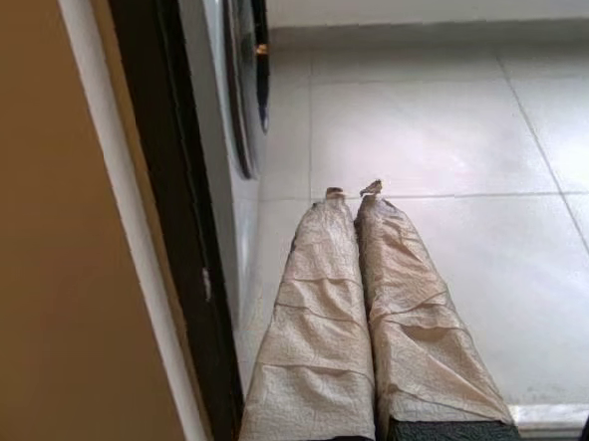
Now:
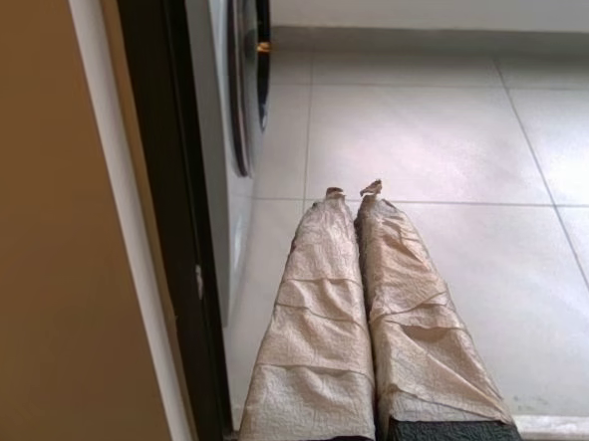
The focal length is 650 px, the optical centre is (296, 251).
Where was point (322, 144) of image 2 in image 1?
[325, 143]
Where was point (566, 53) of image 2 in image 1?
[567, 39]
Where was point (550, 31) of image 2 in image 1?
[549, 18]
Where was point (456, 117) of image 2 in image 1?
[459, 110]
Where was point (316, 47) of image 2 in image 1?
[315, 46]
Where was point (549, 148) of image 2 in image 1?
[554, 136]
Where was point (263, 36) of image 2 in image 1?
[261, 38]
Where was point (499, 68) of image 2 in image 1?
[500, 58]
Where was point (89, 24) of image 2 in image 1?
[83, 33]
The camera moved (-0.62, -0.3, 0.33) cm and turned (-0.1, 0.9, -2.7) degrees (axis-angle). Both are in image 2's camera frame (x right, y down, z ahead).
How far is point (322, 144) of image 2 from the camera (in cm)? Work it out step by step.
In image 1: (325, 143)
Lens distortion: small
Corrected for the turn = (325, 143) rotated by (0.1, -0.9, 2.7) degrees = (320, 143)
Parallax in x = 320 − 322 = -2 px, too small to triangulate
Depth by eye ≈ 177.1 cm
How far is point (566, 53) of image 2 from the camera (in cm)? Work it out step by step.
In image 1: (567, 39)
Lens distortion: small
Corrected for the turn = (567, 39) rotated by (0.1, -0.9, 2.7) degrees = (565, 52)
Parallax in x = 565 − 566 = -1 px, too small to triangulate
Depth by eye ≈ 211.1 cm
